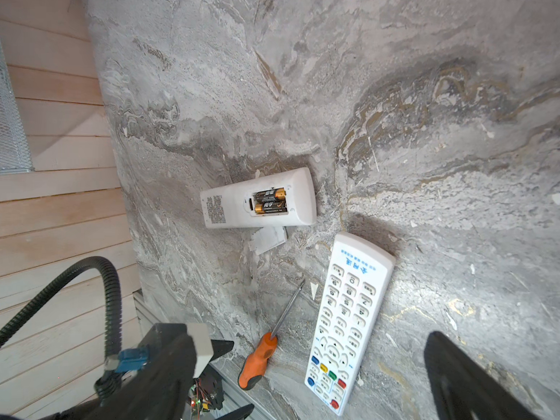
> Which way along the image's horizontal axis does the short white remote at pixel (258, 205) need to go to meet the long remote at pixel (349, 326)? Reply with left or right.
Right.
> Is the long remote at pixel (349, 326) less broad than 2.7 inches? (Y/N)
Y.
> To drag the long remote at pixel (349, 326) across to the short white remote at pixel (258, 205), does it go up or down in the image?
Up.
